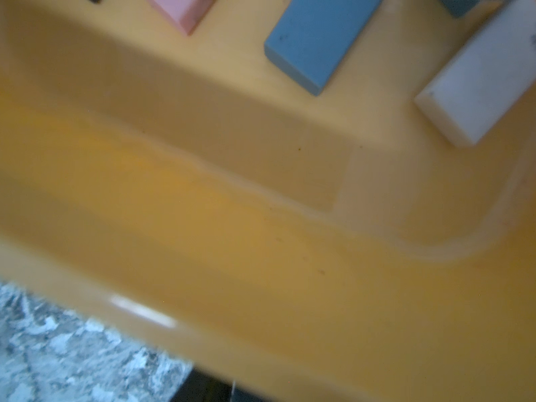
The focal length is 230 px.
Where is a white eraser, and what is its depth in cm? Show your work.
Location: (490, 73)
Opposite edges: (465, 44), (521, 96)
Apparent span = √((521 - 465)² + (96 - 44)²) = 76 px
Physical span ≈ 2.4 cm
Depth = focal length · physical span / apparent span = 230 · 2.4 / 76 = 7.3 cm
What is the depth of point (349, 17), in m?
0.072
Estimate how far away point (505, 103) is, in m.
0.073
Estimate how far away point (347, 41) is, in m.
0.073
